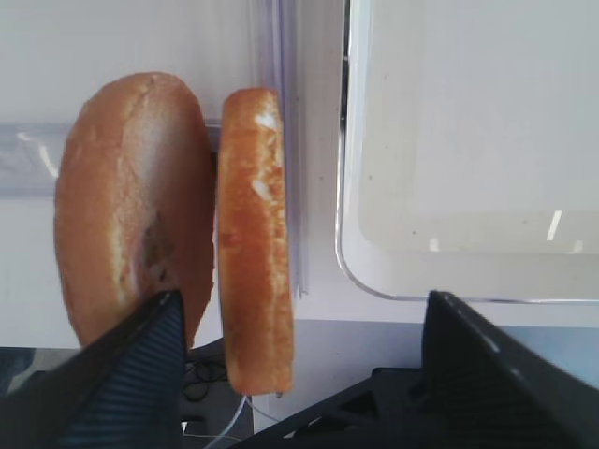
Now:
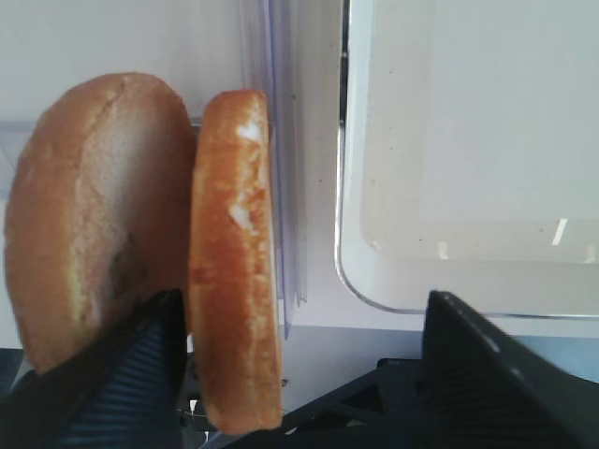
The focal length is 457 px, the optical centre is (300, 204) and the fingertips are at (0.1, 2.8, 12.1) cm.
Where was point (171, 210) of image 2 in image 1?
[190, 199]
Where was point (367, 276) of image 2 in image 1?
[366, 266]
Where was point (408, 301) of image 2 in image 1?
[405, 289]
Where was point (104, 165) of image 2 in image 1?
[138, 149]
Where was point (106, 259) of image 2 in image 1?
[140, 231]
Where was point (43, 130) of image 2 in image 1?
[87, 117]
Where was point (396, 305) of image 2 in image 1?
[394, 292]
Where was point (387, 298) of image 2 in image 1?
[385, 286]
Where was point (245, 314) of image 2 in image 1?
[266, 271]
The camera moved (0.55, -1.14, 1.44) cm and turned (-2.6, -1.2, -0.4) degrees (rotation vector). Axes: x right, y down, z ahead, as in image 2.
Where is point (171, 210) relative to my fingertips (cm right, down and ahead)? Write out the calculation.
In image 1: (190, 199)
Lens distortion: small
Without the rotation = (190, 199) rotated by (2.6, 1.2, 0.4) degrees = (200, 178)
Parallax in y = 178 - 210 = -32 px
Pixels from centre = 178 - 204 = -26 px
Depth = (focal length × move down - pixels from centre × move ahead) / parallax = (457 × (-1.14) - (-26) × 1.44) / (-32) = (-520.98 - (-37.44)) / (-32) = -483.54 / (-32) = 15.1 cm
Right of the camera = (x - centre x) × depth / focal length = (171 - 300) × 15.1 / 457 = -4.3 cm
Down from the camera = (y - centre y) × depth / focal length = (210 - 204) × 15.1 / 457 = 0.2 cm
Offset = (right, down, depth) - fingertips = (-4.3, 0.2, 15.1) - (0.1, 2.8, 12.1) = (-4.4, -2.6, 3.0) cm
Between the fingers? no
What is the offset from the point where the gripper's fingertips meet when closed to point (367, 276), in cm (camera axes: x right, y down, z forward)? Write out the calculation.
In image 1: (366, 266)
Lens distortion: small
Without the rotation = (366, 266) rotated by (2.6, 1.2, 0.4) degrees = (375, 246)
Parallax in y = 246 - 276 = -30 px
Pixels from centre = 246 - 204 = 42 px
Depth = (focal length × move down - pixels from centre × move ahead) / parallax = (457 × (-1.14) - 42 × 1.44) / (-30) = (-520.98 - 60.48) / (-30) = -581.46 / (-30) = 19.4 cm
Right of the camera = (x - centre x) × depth / focal length = (367 - 300) × 19.4 / 457 = 2.8 cm
Down from the camera = (y - centre y) × depth / focal length = (276 - 204) × 19.4 / 457 = 3.1 cm
Offset = (right, down, depth) - fingertips = (2.8, 3.1, 19.4) - (0.1, 2.8, 12.1) = (2.7, 0.3, 7.3) cm
Between the fingers? no
